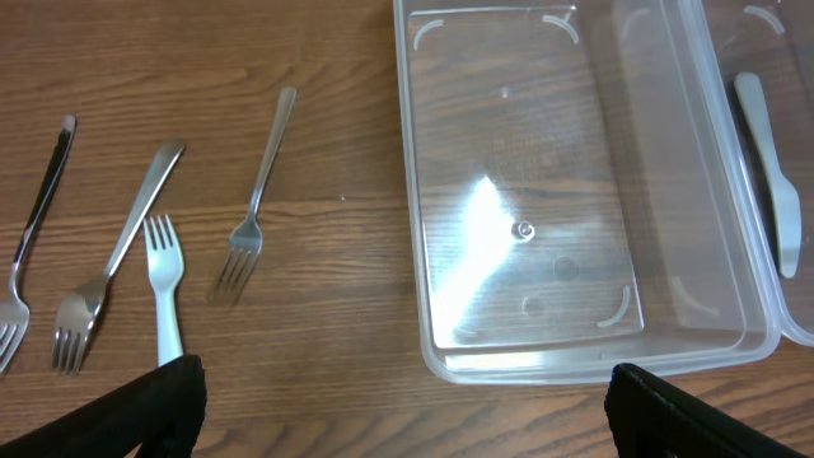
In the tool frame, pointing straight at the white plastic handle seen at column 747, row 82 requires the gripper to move up.
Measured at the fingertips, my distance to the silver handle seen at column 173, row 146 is 31.3 centimeters.
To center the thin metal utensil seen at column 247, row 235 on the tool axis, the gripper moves 12.1 centimeters to the left and 6.9 centimeters down.
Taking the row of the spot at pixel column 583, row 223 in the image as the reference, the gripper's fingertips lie below it.
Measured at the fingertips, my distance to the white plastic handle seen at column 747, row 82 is 42.2 centimeters.
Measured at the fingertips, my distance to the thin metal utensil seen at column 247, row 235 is 24.9 centimeters.
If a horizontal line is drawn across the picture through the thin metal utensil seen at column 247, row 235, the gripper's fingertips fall below it.
